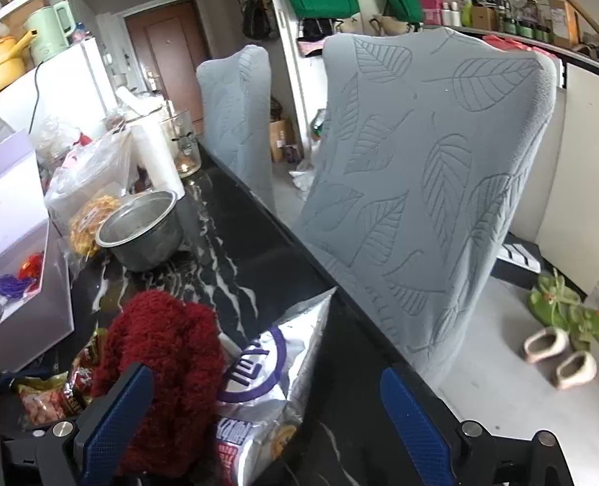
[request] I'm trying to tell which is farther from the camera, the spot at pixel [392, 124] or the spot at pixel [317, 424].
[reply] spot at pixel [392, 124]
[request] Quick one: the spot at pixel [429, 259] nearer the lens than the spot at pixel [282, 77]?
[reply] Yes.
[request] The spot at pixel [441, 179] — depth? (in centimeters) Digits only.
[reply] 36.9
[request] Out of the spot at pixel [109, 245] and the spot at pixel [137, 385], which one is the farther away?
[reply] spot at pixel [109, 245]
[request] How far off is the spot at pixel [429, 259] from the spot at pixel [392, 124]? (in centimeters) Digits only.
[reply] 21.3
